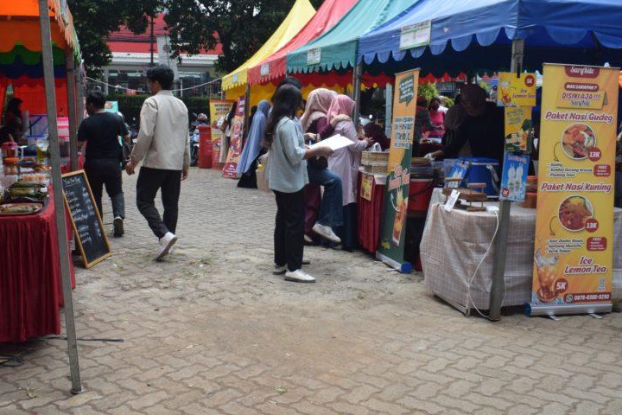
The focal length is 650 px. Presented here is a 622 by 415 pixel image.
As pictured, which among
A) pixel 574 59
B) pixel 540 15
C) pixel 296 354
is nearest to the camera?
pixel 296 354

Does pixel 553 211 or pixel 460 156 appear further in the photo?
pixel 460 156

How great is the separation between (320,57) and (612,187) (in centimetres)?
507

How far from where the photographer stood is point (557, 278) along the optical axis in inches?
212

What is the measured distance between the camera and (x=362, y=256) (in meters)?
7.52

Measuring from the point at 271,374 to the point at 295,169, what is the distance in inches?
94.0

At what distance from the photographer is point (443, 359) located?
4.45 meters

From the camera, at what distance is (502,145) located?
6.71 m

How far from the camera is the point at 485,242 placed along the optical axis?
5.29 m

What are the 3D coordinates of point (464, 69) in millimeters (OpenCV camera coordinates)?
(2307, -2081, 9831)

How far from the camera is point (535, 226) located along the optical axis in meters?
5.33

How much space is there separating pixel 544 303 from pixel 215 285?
290 cm

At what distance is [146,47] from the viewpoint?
43.9 metres

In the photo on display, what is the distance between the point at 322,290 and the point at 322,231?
180cm

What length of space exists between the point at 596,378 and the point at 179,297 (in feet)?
10.9

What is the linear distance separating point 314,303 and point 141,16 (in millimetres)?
24382

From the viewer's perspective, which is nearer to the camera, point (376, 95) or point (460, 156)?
point (460, 156)

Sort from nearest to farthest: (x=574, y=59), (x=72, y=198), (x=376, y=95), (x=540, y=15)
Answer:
(x=540, y=15)
(x=72, y=198)
(x=574, y=59)
(x=376, y=95)

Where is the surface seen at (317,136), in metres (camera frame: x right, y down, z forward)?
(0.08, -0.87, 7.87)

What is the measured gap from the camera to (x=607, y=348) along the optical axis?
15.5 feet

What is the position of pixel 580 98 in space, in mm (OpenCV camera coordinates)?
(2143, -864, 5234)

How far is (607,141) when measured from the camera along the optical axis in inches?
212

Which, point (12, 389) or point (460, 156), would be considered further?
point (460, 156)
